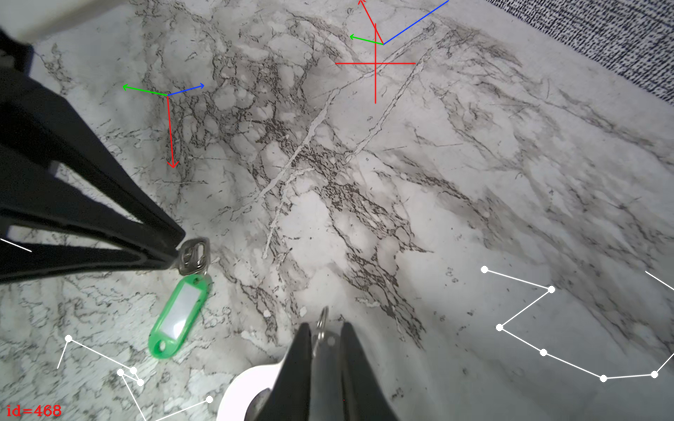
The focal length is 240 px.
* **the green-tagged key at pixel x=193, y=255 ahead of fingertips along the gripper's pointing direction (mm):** 70
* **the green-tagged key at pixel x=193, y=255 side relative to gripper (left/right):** left
